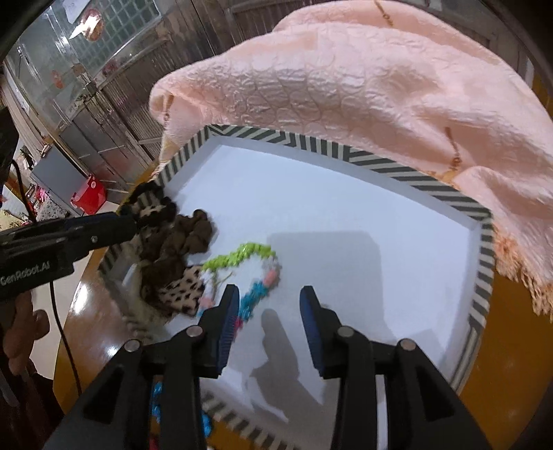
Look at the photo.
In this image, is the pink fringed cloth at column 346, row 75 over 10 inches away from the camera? No
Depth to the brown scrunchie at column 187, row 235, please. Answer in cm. 18.5
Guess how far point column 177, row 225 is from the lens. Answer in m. 0.186
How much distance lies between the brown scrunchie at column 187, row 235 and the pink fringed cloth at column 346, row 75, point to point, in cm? 20.6
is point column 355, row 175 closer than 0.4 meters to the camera Yes
